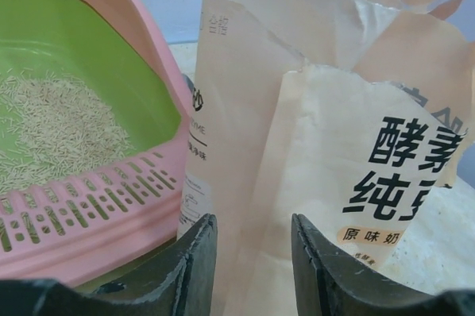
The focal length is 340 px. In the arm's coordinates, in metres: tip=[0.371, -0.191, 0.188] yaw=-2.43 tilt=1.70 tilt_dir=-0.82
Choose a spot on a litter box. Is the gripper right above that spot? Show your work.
Litter box: at (61, 229)
Where the gripper would land: (222, 280)
Error right in the image ≈ -0.092 m
Error up in the image ≈ 0.031 m
Image right, in the arm's axes = (cos(yaw), sin(yaw)) = (cos(-2.43), sin(-2.43)) = (-0.757, -0.653)
Image up, in the arm's axes = (-sin(yaw), cos(yaw)) = (0.653, -0.757)
Move = error right · image right + error up · image up = -0.092 · (-0.757, -0.653) + 0.031 · (0.653, -0.757) = (0.090, 0.037) m
Target = tip + move = (0.371, -0.191) + (0.090, 0.037) = (0.461, -0.154) m
Distance to move = √(0.090² + 0.037²) = 0.097 m
Lined up (within 0.02 m)? 0.097 ≥ 0.02, so no
